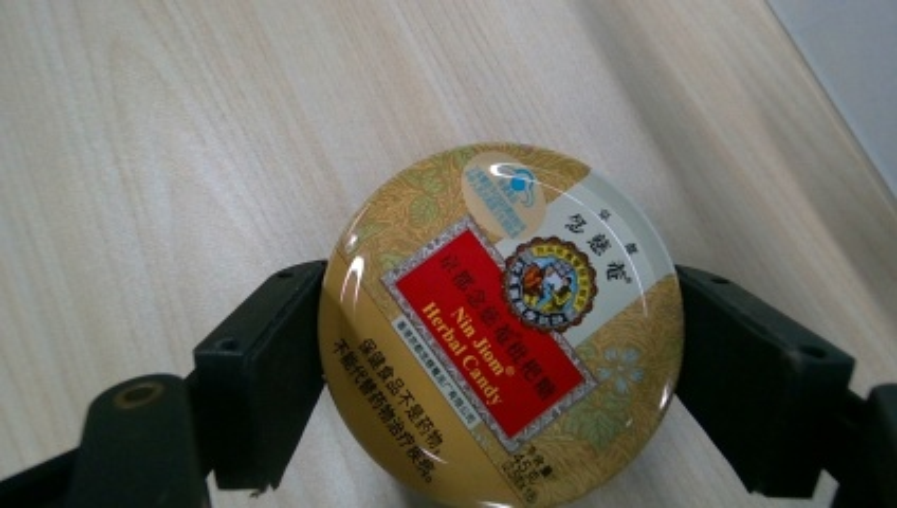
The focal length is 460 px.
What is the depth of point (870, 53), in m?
0.116
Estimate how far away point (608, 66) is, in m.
0.117
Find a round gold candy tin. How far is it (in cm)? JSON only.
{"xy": [502, 301], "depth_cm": 7.3}
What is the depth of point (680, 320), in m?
0.074
